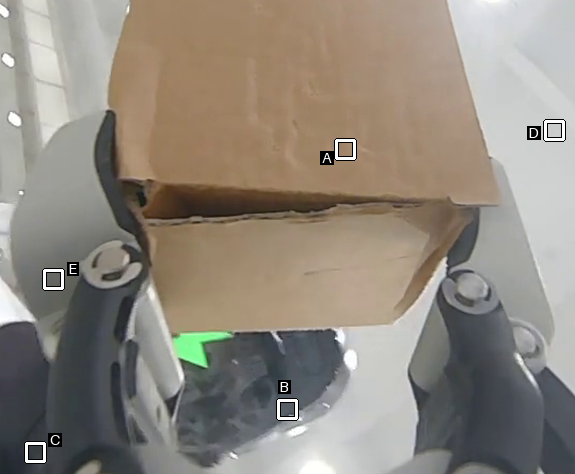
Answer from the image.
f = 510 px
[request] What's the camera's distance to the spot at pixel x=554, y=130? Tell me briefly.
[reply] Maybe 600.9 cm.
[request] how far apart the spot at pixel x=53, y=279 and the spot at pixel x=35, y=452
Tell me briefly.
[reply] Estimated: 2.7 cm.
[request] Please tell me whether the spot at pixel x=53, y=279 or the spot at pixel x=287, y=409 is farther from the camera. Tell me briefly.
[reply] I'd go with the spot at pixel x=287, y=409.
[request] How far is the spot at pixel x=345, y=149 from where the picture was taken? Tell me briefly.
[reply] Its depth is about 10.4 cm.
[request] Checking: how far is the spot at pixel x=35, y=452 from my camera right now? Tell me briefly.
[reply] Its depth is about 8.5 cm.
